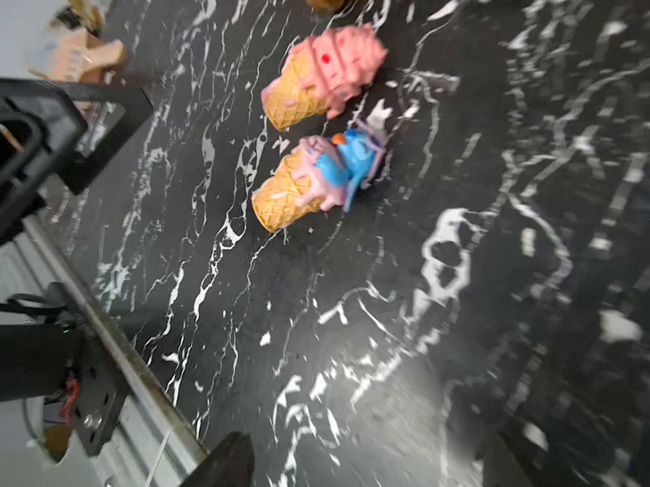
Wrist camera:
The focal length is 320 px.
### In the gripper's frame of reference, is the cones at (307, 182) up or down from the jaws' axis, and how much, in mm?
51 up

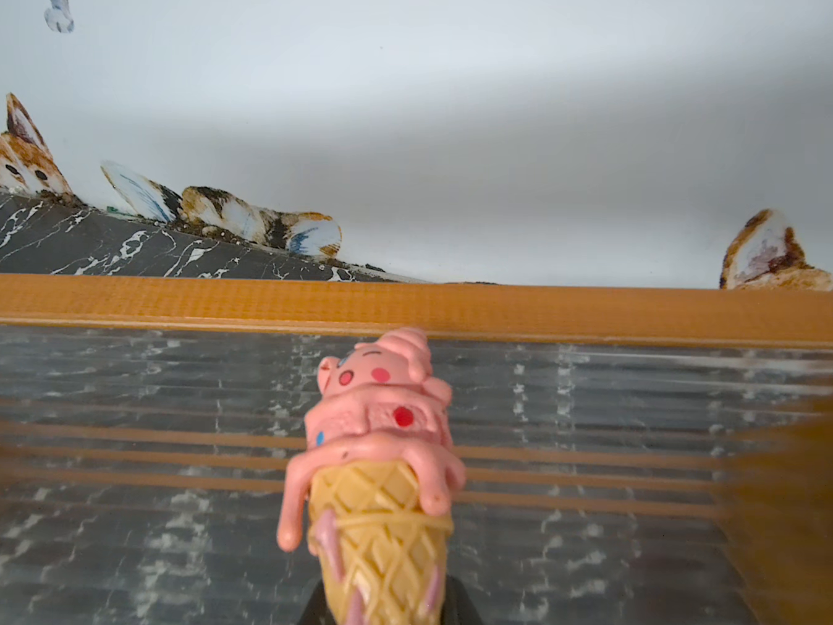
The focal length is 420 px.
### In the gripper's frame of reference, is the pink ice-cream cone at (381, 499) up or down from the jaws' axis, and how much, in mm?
32 up

